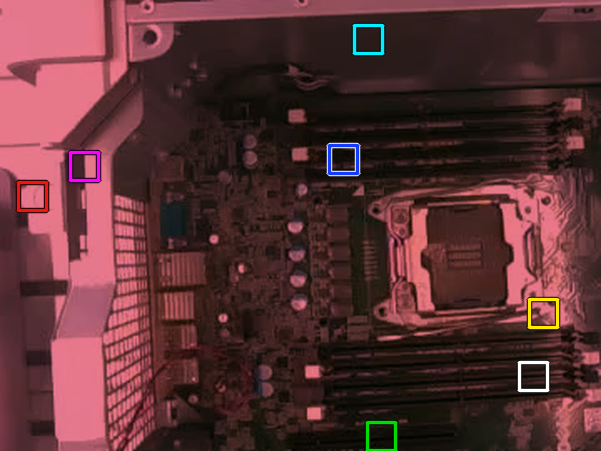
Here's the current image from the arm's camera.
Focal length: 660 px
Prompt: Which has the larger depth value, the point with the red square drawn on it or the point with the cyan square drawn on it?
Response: The point with the red square drawn on it

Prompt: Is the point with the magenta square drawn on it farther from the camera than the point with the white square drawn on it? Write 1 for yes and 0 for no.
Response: 0

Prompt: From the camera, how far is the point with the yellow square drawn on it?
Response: Approx. 0.353 m

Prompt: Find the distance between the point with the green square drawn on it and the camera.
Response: Approx. 0.354 m

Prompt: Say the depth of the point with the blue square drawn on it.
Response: Approx. 0.361 m

